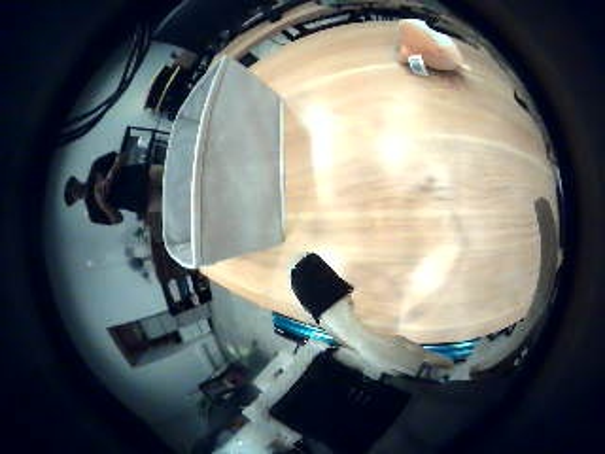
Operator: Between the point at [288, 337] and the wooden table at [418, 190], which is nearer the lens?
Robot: the wooden table at [418, 190]
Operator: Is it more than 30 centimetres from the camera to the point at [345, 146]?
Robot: nope
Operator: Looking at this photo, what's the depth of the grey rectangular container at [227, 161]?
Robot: 15.6 centimetres
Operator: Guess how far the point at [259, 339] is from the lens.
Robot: 155.7 centimetres
